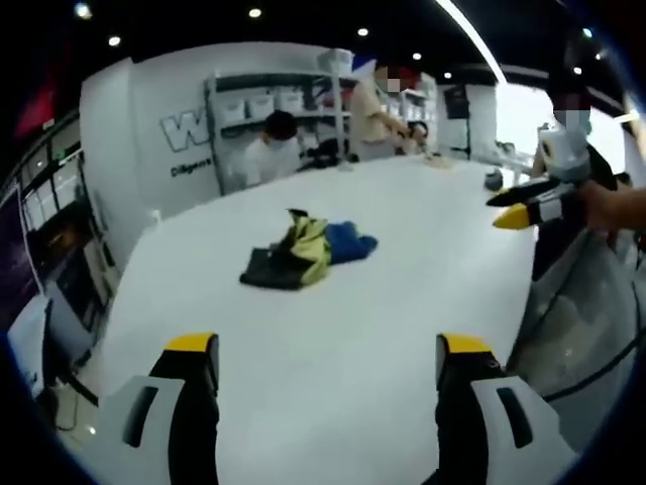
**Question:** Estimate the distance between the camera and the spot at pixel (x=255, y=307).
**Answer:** Roughly 25.7 centimeters.

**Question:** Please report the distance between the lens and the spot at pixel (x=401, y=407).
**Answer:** 14.8 centimeters, roughly.

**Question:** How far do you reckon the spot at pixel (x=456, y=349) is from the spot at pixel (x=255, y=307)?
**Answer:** ~23.7 centimeters

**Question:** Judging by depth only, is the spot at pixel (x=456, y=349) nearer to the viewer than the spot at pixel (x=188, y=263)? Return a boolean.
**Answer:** true

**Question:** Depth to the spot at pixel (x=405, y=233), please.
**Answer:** It's roughly 43.9 centimeters from the lens.

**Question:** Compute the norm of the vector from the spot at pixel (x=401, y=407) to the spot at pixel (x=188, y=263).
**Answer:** 39.5 centimeters or so.

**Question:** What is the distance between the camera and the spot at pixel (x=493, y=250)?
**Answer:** Looks like 38.3 centimeters.

